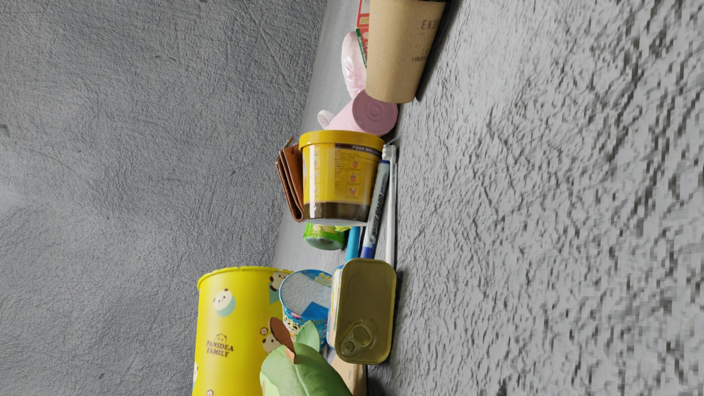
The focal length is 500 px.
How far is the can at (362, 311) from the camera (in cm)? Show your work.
Edges: (366, 258), (357, 364)
Real span across the line of sight ≈ 11.2 cm
Span in the image = √((366 - 357)² + (364 - 258)²) = 106 px
Distance from the camera = focal length · real span / span in the image = 500 · 11.2 / 106 = 52.8 cm
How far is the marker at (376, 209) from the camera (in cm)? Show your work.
Edges: (386, 160), (366, 258)
Real span across the line of sight ≈ 12.8 cm
Span in the image = √((386 - 366)² + (258 - 160)²) = 100 px
Distance from the camera = focal length · real span / span in the image = 500 · 12.8 / 100 = 64.0 cm
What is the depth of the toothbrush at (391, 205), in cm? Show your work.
Edges: (389, 144), (392, 266)
Real span across the line of sight ≈ 14.2 cm
Span in the image = √((392 - 389)² + (266 - 144)²) = 122 px
Distance from the camera = focal length · real span / span in the image = 500 · 14.2 / 122 = 58.2 cm
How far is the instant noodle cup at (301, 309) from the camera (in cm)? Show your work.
Edges: (326, 272), (319, 349)
Real span across the line of sight ≈ 12.0 cm
Span in the image = √((326 - 319)² + (349 - 272)²) = 77 px
Distance from the camera = focal length · real span / span in the image = 500 · 12.0 / 77 = 77.9 cm
